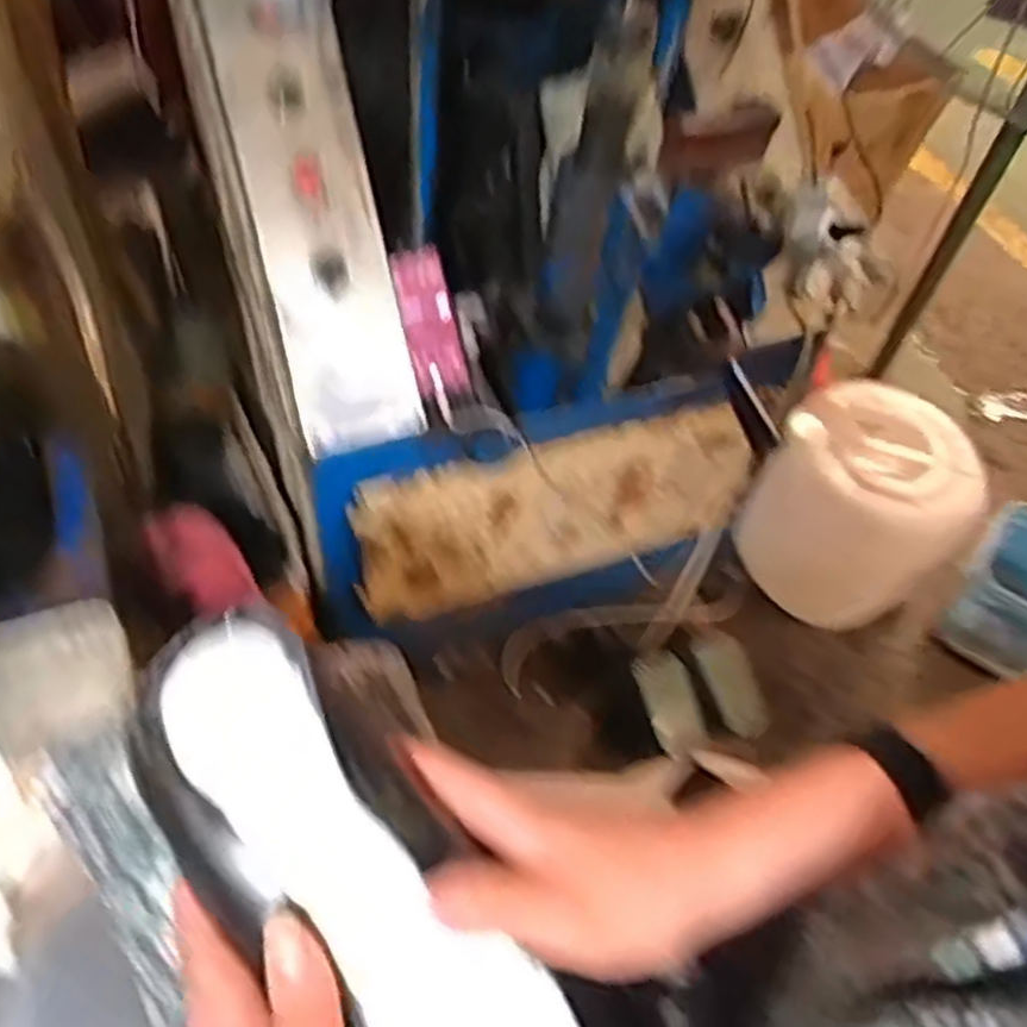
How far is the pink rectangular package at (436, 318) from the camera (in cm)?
100.1
